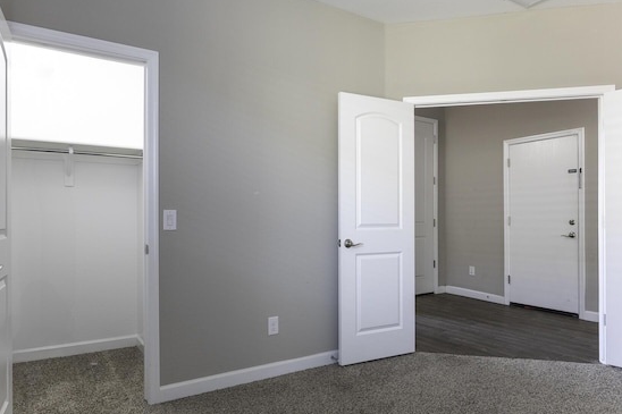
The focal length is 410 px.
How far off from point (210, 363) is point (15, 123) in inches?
88.6

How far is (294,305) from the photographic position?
9.57 feet

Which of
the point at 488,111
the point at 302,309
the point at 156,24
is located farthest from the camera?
the point at 488,111

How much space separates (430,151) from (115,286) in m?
4.35

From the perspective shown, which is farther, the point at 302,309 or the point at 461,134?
the point at 461,134

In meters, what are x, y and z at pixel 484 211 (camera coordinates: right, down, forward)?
(2.27, 0.06, 5.44)

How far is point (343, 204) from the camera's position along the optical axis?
9.91ft

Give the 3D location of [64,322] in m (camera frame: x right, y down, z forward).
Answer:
(-1.89, 0.88, 3.11)

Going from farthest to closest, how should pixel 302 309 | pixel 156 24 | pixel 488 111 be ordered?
1. pixel 488 111
2. pixel 302 309
3. pixel 156 24

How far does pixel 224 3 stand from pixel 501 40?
2.11 meters

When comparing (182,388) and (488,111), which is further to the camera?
(488,111)

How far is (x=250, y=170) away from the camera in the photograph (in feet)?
9.01

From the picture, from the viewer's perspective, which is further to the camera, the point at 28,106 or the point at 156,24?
the point at 28,106

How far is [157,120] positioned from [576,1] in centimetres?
308

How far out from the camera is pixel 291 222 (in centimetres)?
292

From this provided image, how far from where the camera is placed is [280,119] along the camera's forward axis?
2887mm

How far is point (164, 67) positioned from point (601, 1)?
3131mm

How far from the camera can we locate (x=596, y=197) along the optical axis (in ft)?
14.3

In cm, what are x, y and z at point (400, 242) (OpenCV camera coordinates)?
(70, 28, 323)

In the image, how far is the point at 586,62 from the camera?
3125 mm

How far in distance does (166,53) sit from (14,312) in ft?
7.07

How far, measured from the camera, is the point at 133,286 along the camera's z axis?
3.41 m

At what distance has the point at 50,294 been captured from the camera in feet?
10.1
